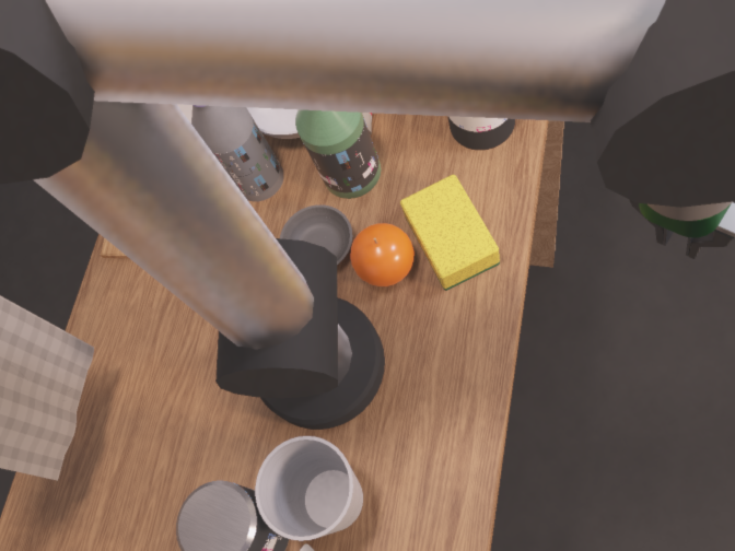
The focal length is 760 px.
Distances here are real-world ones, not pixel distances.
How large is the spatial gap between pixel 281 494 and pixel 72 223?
1.49m

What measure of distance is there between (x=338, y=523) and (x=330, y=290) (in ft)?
0.65

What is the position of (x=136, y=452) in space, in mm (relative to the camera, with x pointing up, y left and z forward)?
(-189, 248, 812)

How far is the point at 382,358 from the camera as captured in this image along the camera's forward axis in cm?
77.6

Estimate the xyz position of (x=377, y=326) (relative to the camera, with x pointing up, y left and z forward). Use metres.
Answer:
(-0.054, -0.011, 0.811)

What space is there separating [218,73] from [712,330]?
1505 millimetres

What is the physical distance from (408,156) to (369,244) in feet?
0.50

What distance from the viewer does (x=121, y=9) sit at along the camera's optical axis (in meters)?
0.27

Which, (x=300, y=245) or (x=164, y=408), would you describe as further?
(x=164, y=408)

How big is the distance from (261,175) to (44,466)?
1.227 feet

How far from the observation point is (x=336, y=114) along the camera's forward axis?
754 mm

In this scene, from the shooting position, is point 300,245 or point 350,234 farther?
point 350,234

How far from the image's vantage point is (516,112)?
12.13 inches

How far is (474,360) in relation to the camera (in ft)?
2.55

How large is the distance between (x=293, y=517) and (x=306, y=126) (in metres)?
0.38

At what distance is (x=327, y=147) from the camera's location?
0.77 meters

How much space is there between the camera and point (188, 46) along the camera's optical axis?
10.74 inches

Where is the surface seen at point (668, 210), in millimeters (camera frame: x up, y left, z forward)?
(37, -170, 427)

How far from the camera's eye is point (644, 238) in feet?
5.46

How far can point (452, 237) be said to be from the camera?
788 mm
